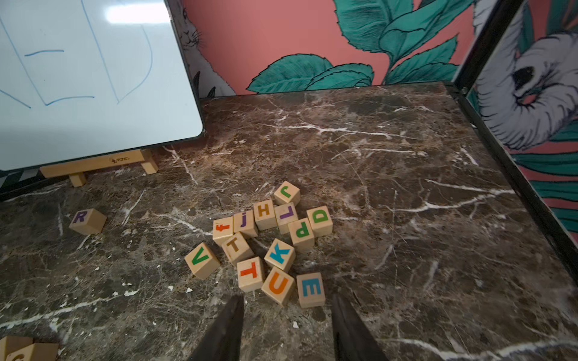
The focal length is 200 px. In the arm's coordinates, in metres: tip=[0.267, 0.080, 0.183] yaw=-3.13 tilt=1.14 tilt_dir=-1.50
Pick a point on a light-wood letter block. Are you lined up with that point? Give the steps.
Light-wood letter block: pixel (201, 261)
Going straight down, the gripper lands at: (307, 334)
Gap right in the picture ≈ -0.134 m
Gap up in the picture ≈ 0.073 m
Picture right, in the arm's axes = (cos(yaw), sin(yaw)) = (cos(-3.13), sin(-3.13)) = (-1.000, -0.012)
Picture up, in the arm's axes = (-sin(yaw), cos(yaw)) = (0.012, -1.000)
Move = gap right × picture right + gap up × picture up = -0.134 × (-1.000, -0.012) + 0.073 × (0.012, -1.000) = (0.135, -0.071) m
Goal = tip + move = (0.267, 0.080) + (0.135, -0.071) = (0.402, 0.009) m
Length of the move = √(0.135² + (-0.071)²) = 0.153 m
Lined up (within 0.02 m)? 0.153 ≥ 0.02, so no
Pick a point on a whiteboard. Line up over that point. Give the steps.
Whiteboard: pixel (97, 91)
Going straight down, the gripper lands at: (307, 334)
Gap right in the picture ≈ -0.327 m
Gap up in the picture ≈ 0.304 m
Picture right, in the arm's axes = (cos(yaw), sin(yaw)) = (cos(-3.13), sin(-3.13)) = (-1.000, -0.012)
Picture up, in the arm's axes = (-sin(yaw), cos(yaw)) = (0.012, -1.000)
Move = gap right × picture right + gap up × picture up = -0.327 × (-1.000, -0.012) + 0.304 × (0.012, -1.000) = (0.331, -0.300) m
Goal = tip + move = (0.267, 0.080) + (0.331, -0.300) = (0.598, -0.220) m
Length of the move = √(0.331² + (-0.300)²) = 0.447 m
Lined up before the move (within 0.02 m)? 0.447 ≥ 0.02, so no
